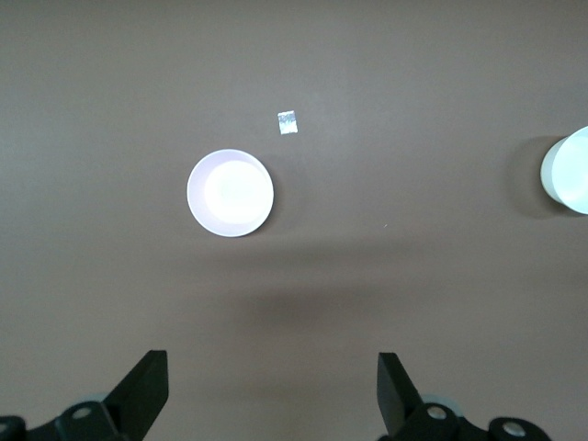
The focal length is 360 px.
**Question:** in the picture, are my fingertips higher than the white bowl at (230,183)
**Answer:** no

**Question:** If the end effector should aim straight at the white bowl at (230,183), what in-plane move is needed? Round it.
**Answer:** left: 3 inches, up: 4 inches

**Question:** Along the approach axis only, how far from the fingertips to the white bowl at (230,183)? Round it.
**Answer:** roughly 14 inches

